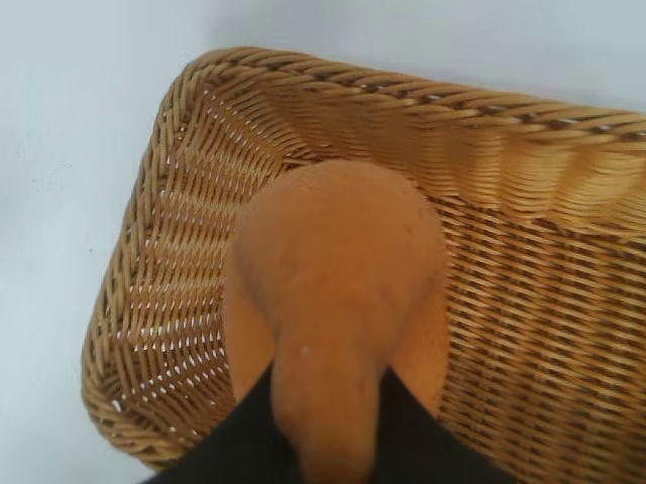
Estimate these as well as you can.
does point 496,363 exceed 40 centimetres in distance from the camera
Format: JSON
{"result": false}
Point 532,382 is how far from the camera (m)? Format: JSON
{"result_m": 0.244}
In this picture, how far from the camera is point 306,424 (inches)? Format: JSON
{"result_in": 3.1}
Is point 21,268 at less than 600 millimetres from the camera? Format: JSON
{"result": true}
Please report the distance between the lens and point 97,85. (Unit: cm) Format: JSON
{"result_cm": 37.1}
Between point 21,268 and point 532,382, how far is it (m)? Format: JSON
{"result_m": 0.341}
